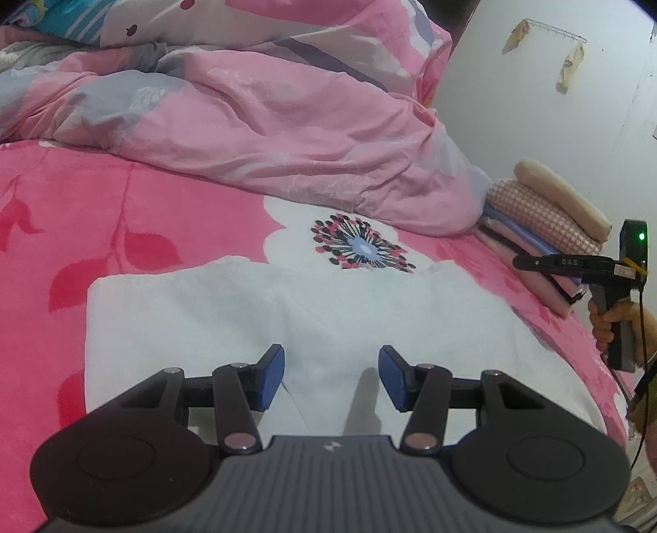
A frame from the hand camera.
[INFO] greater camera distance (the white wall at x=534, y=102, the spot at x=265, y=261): The white wall at x=534, y=102.
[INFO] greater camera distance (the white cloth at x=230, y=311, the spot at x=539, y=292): The spot at x=539, y=292.
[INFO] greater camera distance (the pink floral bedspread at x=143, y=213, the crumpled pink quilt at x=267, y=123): The crumpled pink quilt.
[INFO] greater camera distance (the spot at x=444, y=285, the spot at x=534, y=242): The spot at x=534, y=242.
